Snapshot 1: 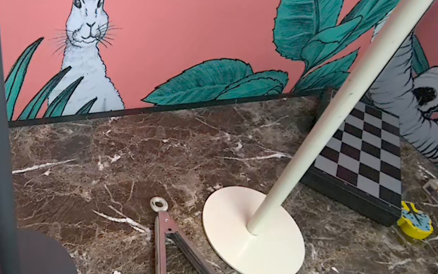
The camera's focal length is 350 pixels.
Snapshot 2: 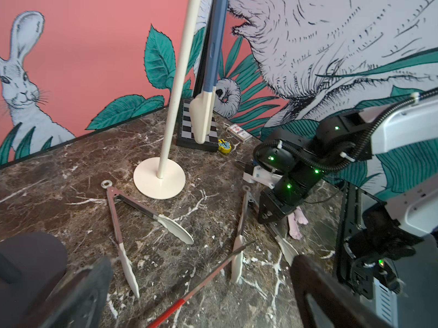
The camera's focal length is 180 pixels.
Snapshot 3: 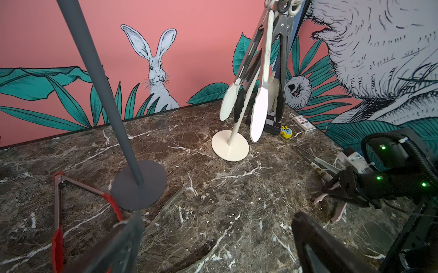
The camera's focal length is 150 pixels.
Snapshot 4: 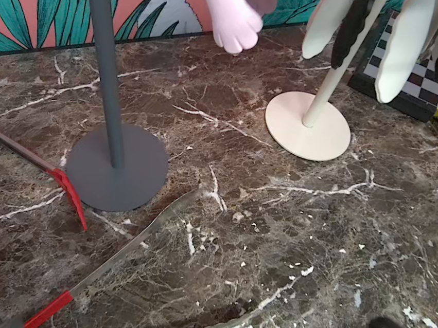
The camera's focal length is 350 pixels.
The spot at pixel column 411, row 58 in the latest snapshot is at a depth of 29 cm.
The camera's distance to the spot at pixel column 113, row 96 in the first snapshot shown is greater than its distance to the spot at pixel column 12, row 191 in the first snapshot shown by 37 cm.
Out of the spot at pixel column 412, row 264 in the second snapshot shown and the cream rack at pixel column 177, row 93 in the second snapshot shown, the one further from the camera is the spot at pixel column 412, row 264 in the second snapshot shown.
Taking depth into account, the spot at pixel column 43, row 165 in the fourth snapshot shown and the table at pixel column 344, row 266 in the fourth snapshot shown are 40 cm apart.
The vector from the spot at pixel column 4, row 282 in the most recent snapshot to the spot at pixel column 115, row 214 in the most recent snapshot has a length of 14 cm.
